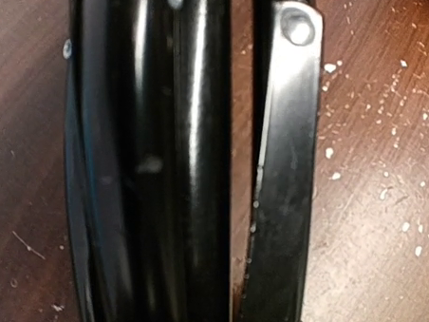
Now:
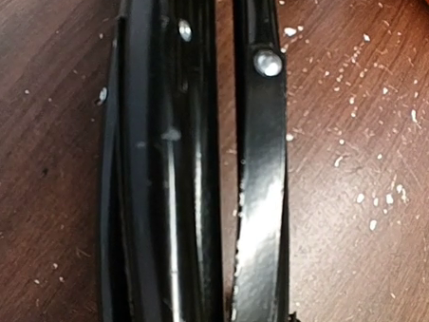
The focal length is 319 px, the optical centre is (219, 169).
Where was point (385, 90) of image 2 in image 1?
[425, 116]
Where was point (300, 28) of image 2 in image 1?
[339, 63]
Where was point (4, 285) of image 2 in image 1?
out of view
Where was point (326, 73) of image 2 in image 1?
[368, 106]
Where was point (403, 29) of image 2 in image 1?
out of view
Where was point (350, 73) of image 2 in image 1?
[391, 103]
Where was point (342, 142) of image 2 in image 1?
[386, 174]
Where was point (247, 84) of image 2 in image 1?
moved
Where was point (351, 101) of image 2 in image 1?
[393, 132]
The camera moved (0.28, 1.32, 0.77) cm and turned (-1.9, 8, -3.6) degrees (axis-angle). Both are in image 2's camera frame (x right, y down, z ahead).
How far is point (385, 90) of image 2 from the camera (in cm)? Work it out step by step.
In image 1: (425, 116)
Lens distortion: too large to triangulate
Depth by eye ≈ 13.7 cm
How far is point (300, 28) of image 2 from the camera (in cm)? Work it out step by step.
In image 1: (339, 63)
Lens distortion: too large to triangulate
Depth by eye ≈ 13.1 cm
